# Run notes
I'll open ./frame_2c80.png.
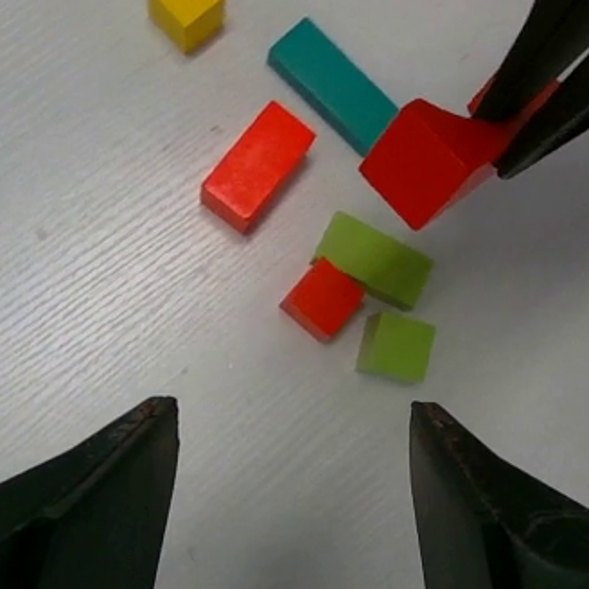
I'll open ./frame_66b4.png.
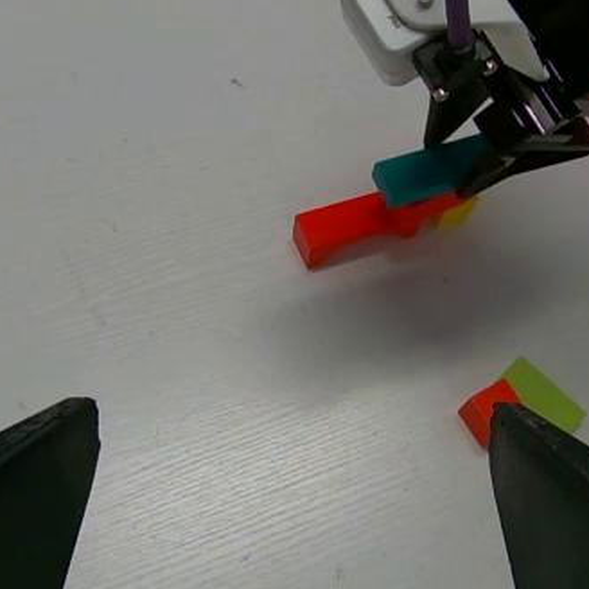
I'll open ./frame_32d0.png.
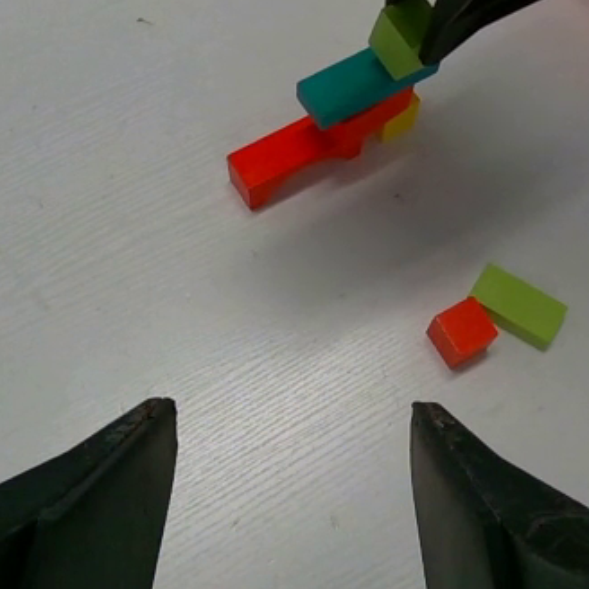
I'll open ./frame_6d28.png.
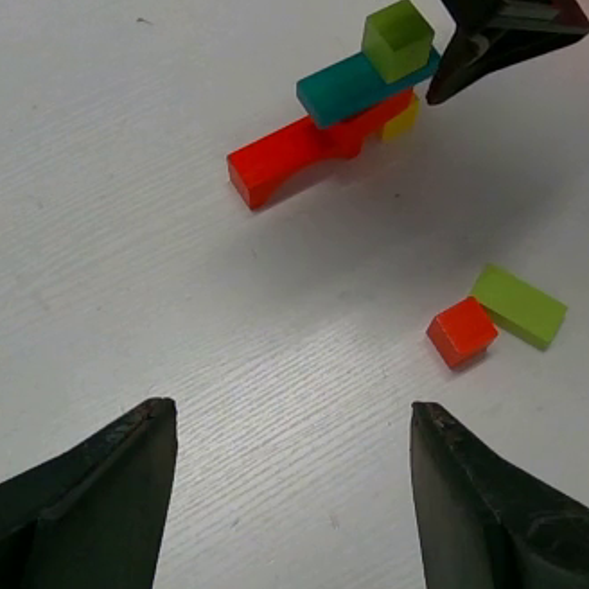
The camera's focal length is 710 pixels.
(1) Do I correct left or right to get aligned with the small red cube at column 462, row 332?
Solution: Right
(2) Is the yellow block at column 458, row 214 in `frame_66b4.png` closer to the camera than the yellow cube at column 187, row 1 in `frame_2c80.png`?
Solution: No
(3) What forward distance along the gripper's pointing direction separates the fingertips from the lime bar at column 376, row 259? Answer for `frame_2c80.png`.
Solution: 144 mm
